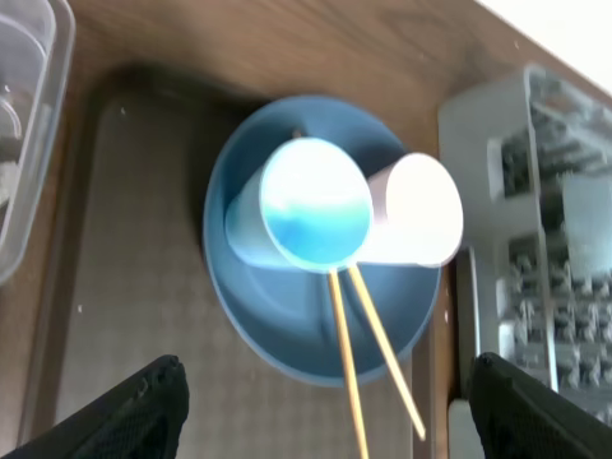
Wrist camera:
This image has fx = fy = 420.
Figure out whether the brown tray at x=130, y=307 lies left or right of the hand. Hmm, left.
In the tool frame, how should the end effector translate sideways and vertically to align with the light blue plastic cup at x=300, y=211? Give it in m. You'd move 0.016 metres left and 0.042 metres down.
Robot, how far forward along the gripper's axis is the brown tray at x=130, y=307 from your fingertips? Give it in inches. The brown tray at x=130, y=307 is 5.3 inches ahead.
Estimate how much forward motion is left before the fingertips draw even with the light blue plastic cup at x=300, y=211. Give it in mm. 193 millimetres more.
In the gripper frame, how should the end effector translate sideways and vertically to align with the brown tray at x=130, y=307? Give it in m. Shift 0.118 metres left and 0.082 metres down.
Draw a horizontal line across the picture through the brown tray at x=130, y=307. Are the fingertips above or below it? The fingertips appear below the brown tray at x=130, y=307 in the picture.
